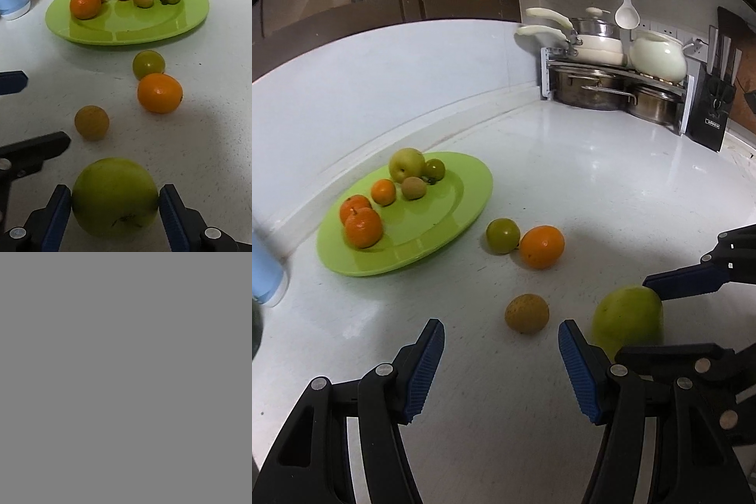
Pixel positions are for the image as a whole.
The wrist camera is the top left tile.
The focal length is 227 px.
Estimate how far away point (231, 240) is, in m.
0.069
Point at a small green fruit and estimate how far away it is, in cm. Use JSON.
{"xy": [148, 65], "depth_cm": 19.0}
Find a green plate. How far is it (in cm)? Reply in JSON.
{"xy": [189, 13], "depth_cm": 24.2}
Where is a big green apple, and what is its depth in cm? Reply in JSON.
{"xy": [114, 197], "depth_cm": 10.1}
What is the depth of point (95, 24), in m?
0.266
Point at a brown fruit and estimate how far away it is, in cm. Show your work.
Location: (91, 123)
Opposite edges: (91, 105), (91, 141)
Span in pixels = 141 - 105 = 36 px
Actual span ≈ 2.8 cm
Distance from the camera = focal length * actual span / span in pixels = 227 * 2.8 / 36 = 17.7 cm
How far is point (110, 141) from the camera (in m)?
0.179
